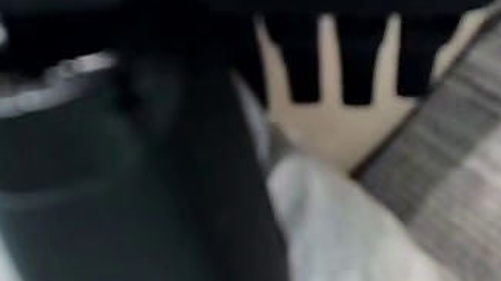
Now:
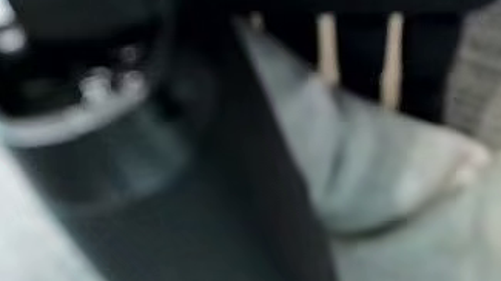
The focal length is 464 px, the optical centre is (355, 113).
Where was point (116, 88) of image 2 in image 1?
moved
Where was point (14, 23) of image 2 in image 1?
on the gripper
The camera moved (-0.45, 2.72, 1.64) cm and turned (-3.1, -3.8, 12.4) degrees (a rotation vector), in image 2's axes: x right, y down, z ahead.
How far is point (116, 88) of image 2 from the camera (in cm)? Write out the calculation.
Match in image 1: it moved, so can't triangulate
Estimated depth ≈ 6.2 cm
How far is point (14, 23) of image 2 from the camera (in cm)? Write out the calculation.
Match in image 1: it moves with the camera, so can't triangulate
Estimated depth ≈ 6.0 cm
